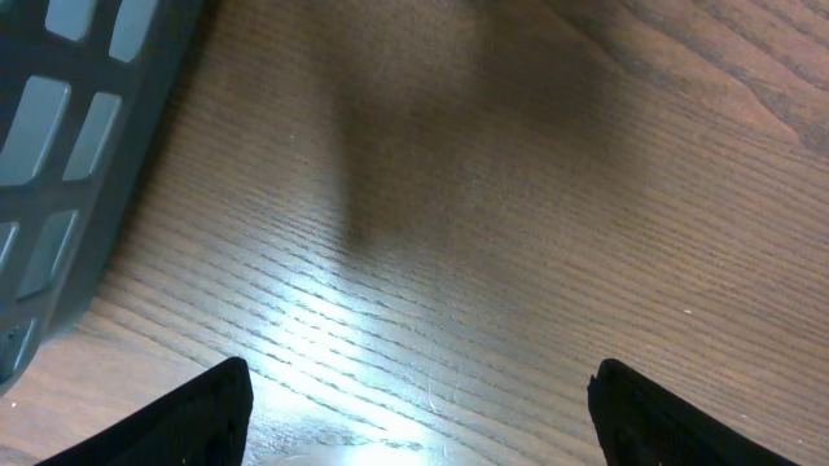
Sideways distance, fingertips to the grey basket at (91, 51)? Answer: Left: 8.7 cm
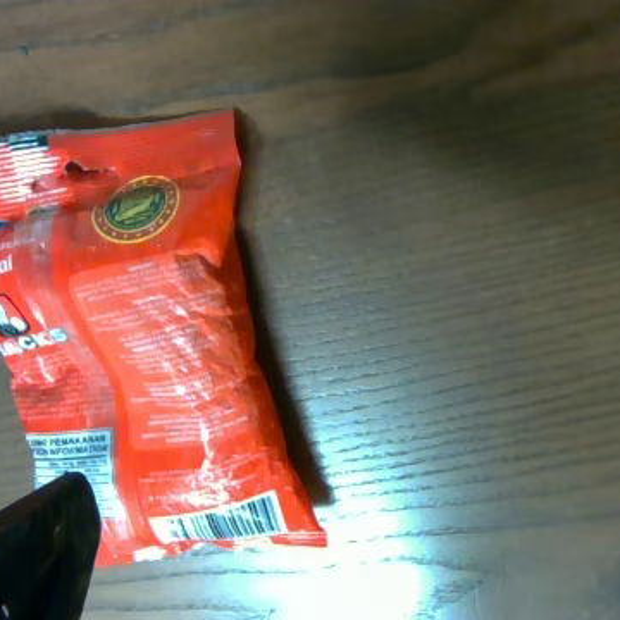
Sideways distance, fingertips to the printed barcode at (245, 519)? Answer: Left: 4.2 cm
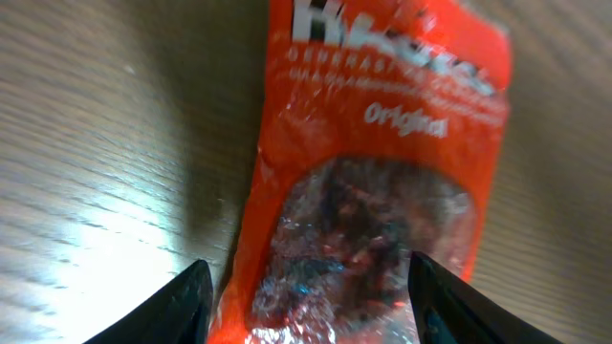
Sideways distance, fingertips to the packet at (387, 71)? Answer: Right: 2.8 cm
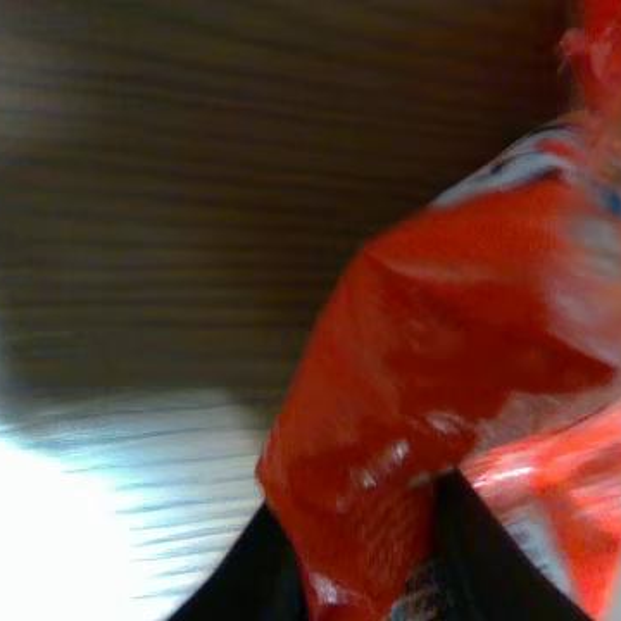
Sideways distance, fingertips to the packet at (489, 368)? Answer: Right: 2.2 cm
